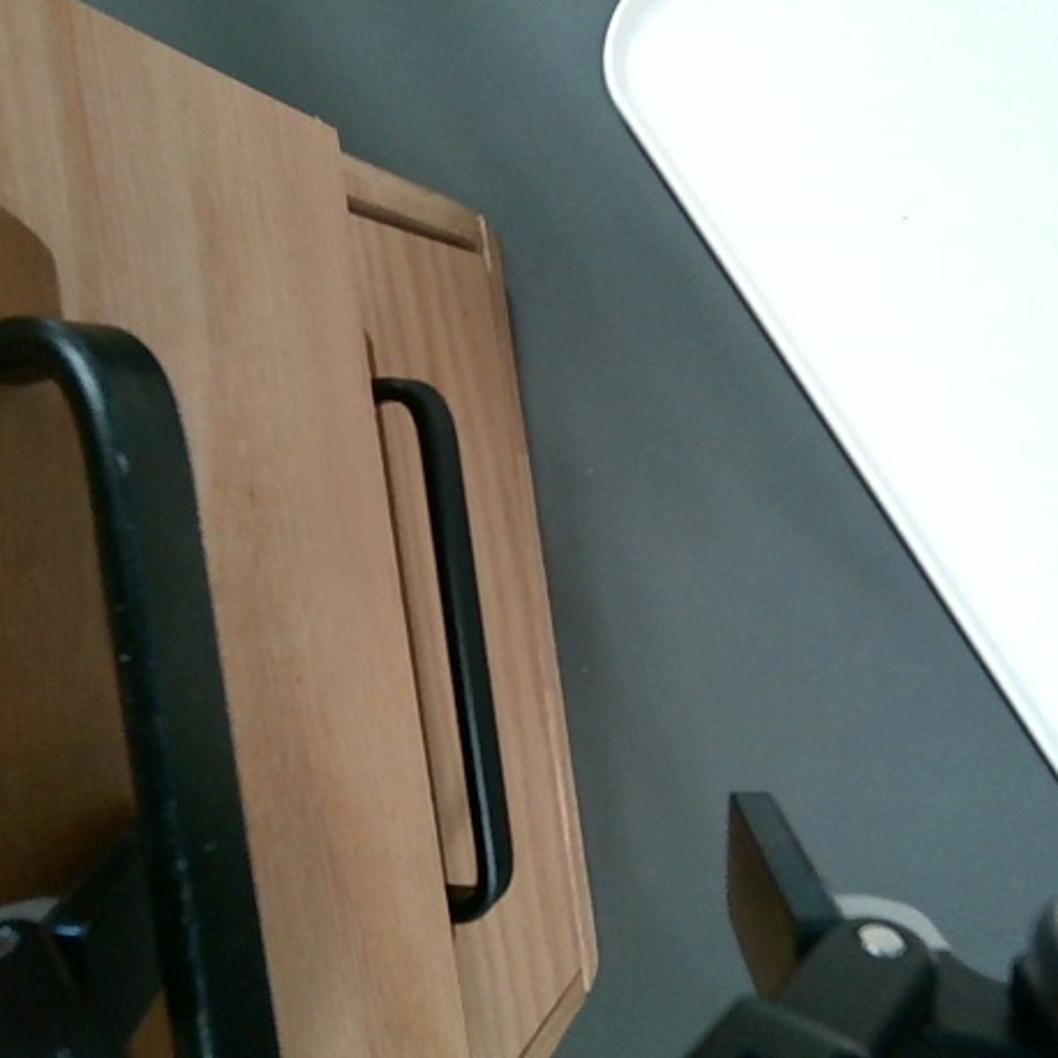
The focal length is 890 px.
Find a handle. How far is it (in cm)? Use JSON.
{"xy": [433, 416], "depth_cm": 26.9}
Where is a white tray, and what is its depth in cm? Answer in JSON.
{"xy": [955, 167], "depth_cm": 31.1}
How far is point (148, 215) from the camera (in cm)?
18.6
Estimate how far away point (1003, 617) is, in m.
0.317
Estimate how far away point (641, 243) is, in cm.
36.4
